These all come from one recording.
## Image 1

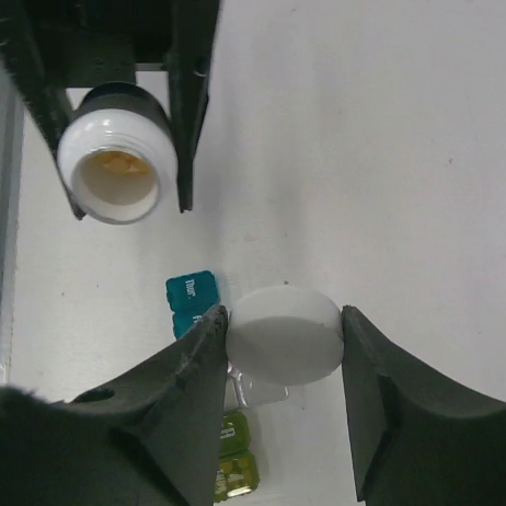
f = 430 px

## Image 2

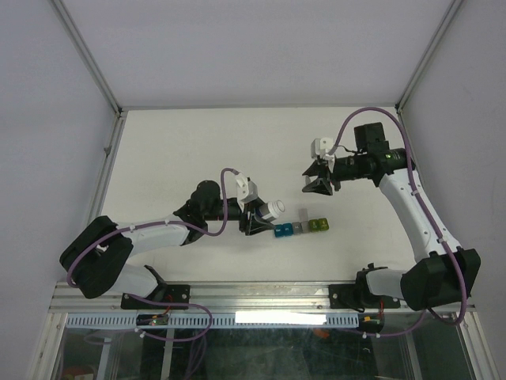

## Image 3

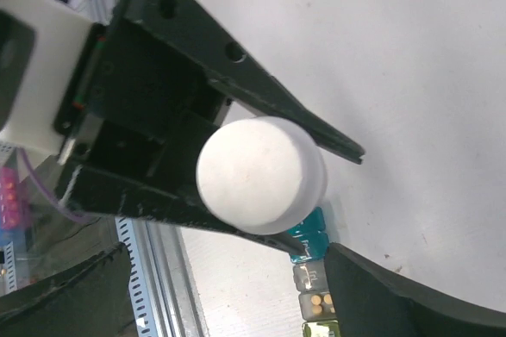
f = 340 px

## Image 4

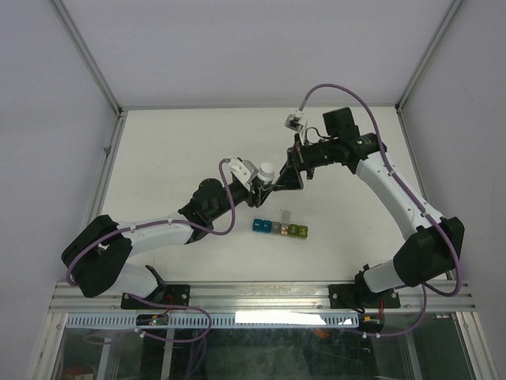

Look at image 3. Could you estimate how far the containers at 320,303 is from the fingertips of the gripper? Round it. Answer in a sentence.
From the end effector fingertips to the containers at 320,303 it is 21 centimeters.
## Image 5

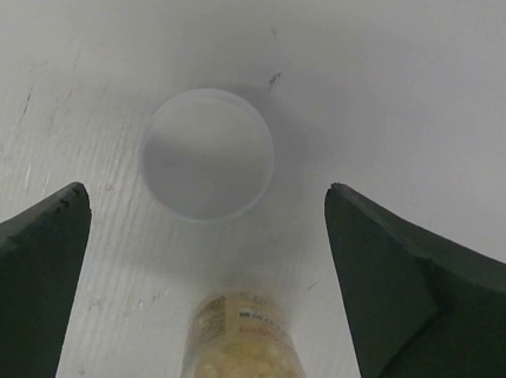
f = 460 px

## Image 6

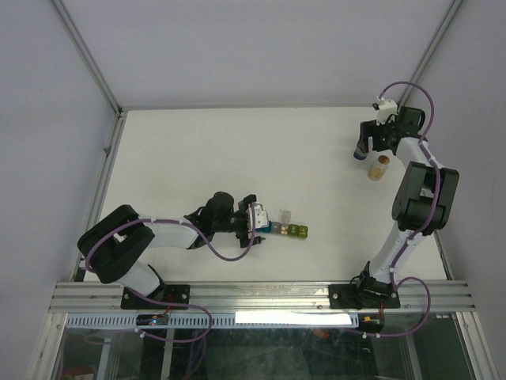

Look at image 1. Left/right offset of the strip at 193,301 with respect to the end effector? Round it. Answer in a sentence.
The lateral shift required before the jaws line up with the strip at 193,301 is 8 centimeters to the left.
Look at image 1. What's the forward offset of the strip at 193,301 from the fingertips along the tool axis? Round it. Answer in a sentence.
The approach depth from the fingertips to the strip at 193,301 is about 12 centimeters.
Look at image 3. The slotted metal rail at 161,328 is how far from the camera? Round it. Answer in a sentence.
The camera is separated from the slotted metal rail at 161,328 by 47 centimeters.
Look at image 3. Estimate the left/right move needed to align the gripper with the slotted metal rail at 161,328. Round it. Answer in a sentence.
The left/right displacement of the slotted metal rail at 161,328 relative to the tool tip is 10 centimeters to the left.
